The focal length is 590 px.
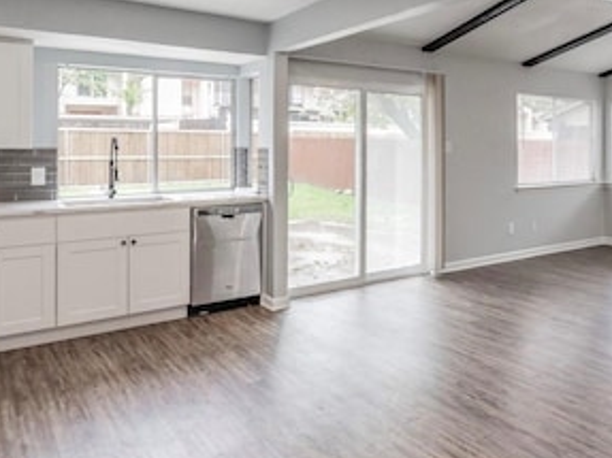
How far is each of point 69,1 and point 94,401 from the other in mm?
2716

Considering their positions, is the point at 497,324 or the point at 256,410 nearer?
the point at 256,410

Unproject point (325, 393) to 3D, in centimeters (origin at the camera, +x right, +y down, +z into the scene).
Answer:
(14, 92, 350)

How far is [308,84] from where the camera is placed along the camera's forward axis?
556 centimetres

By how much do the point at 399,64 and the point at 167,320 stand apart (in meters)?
3.23

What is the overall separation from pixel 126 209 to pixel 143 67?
144 cm

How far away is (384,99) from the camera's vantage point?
6034 millimetres

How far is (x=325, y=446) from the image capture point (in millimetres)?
2899

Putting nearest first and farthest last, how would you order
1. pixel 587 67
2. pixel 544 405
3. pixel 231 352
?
pixel 544 405, pixel 231 352, pixel 587 67

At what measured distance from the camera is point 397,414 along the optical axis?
317cm

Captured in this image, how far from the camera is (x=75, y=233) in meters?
4.59

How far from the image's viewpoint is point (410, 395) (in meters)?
3.40

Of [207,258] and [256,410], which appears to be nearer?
[256,410]

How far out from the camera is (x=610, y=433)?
2.77 metres

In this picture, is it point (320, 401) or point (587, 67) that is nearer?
point (320, 401)

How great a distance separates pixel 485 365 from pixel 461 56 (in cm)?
388

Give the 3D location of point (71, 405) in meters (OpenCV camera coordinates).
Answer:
(-1.20, 0.93, 3.56)

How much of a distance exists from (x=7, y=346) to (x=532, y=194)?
18.4 feet

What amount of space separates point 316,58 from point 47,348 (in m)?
3.12

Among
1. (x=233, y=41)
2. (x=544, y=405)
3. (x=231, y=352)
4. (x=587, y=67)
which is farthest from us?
(x=587, y=67)

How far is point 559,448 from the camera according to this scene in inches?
106

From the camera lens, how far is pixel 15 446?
3.14m

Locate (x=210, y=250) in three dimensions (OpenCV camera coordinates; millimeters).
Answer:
(-730, 155, 5130)
